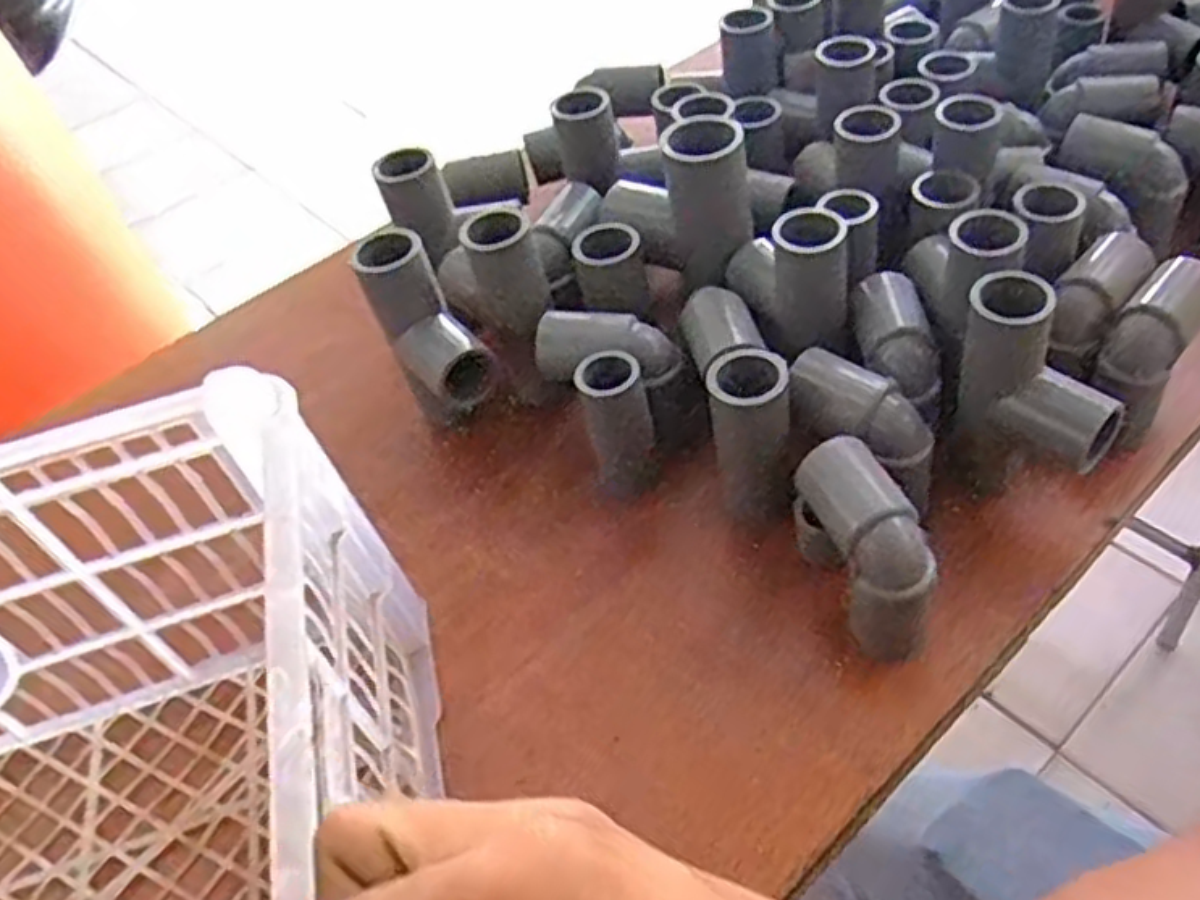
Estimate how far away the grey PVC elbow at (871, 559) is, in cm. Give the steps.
Endpoints: (815, 446), (921, 646)
True size: about 9.3 cm
Size in the image = sqrt((921 - 815)^2 + (646 - 446)^2) = 226 px
Focal length: about 950 px
Depth = focal length * true size / size in the image = 950 * 9.3 / 226 = 39.1 cm
